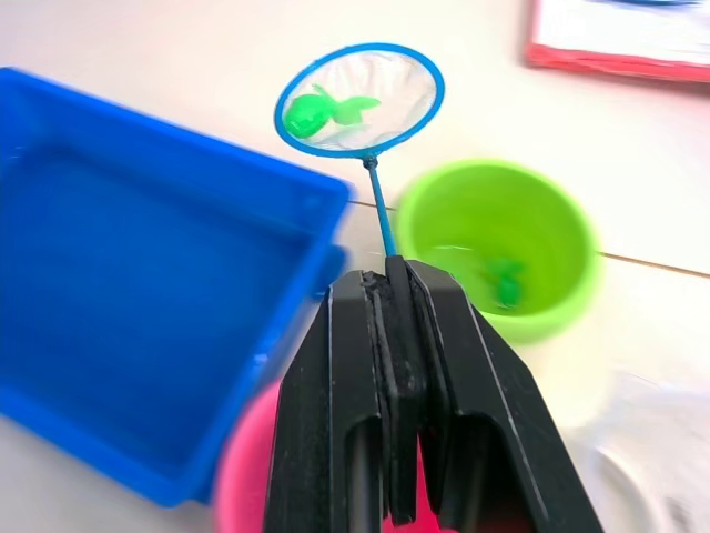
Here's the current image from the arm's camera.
* **lens-to-loose green fish at pixel <307, 112> distance (mm):** 205
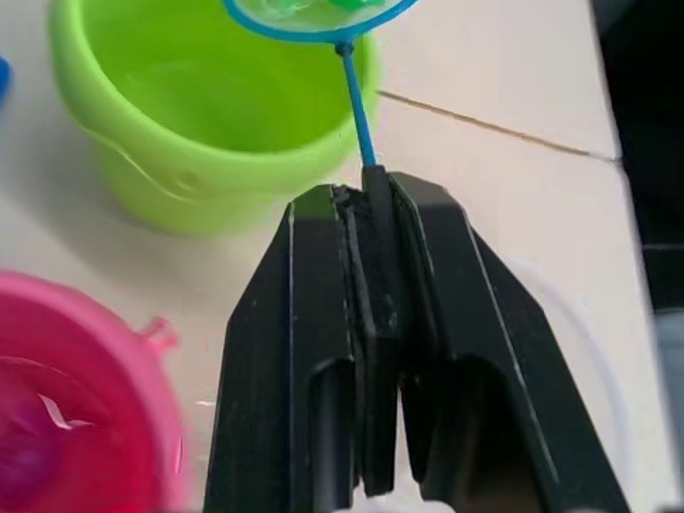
* **lens-to-point <125, 355> distance (mm):** 146
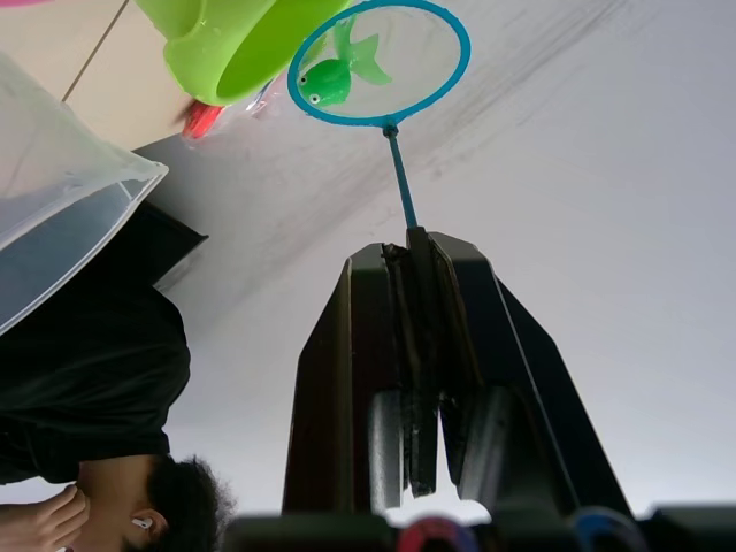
* **lens-to-point <298, 504> distance (mm):** 62
